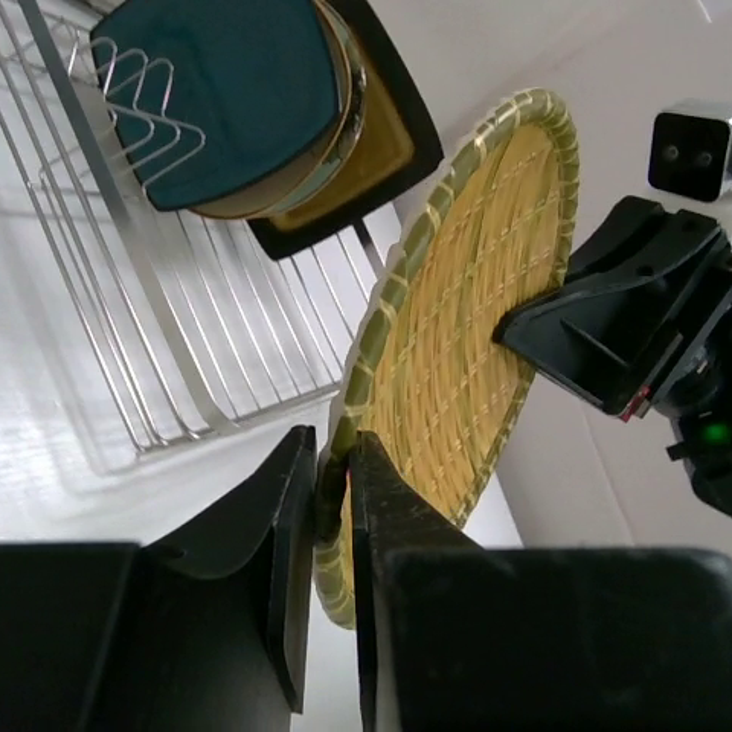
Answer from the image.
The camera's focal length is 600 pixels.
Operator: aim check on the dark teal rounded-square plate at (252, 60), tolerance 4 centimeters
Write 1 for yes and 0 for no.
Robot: 0
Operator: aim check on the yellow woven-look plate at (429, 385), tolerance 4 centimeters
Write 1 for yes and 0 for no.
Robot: 0
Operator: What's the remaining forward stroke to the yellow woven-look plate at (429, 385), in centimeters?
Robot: 4.8 centimeters
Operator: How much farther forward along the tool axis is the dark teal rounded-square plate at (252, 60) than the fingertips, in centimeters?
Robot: 39.0 centimeters
